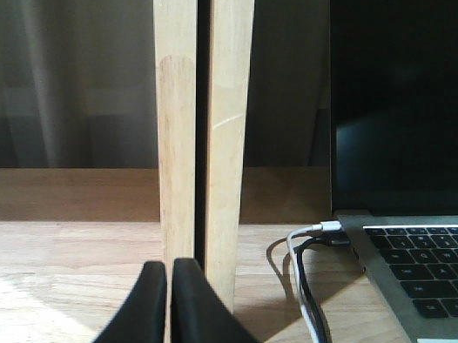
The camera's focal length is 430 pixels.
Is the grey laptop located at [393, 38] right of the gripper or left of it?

Right

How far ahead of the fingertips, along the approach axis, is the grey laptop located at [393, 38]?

13 in

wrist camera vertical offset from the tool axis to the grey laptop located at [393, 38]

2 in up

